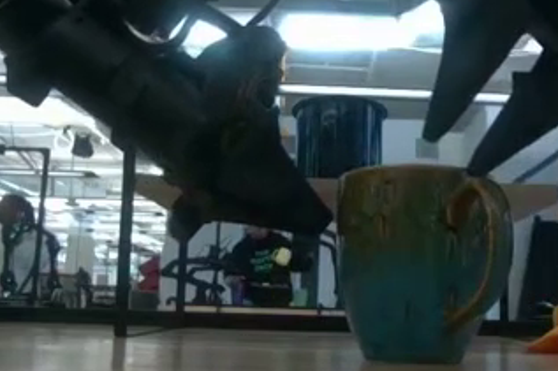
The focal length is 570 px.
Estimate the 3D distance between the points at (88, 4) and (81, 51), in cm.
4.0
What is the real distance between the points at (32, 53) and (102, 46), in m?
0.044
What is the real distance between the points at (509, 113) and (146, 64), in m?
0.217
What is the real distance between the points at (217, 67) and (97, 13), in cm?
12.9
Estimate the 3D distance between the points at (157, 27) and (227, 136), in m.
0.108
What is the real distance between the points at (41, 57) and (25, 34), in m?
0.033
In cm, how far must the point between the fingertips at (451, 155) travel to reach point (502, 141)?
2.8
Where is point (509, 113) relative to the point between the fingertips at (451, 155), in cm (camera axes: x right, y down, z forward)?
3.4, -2.5, 1.0
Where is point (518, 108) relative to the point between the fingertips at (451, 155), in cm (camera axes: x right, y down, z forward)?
3.8, -2.7, 0.8
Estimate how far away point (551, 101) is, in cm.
29.2
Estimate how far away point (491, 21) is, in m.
0.260
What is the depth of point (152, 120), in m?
0.349
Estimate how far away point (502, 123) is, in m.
0.310
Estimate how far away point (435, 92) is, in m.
0.293
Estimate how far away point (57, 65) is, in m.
0.349
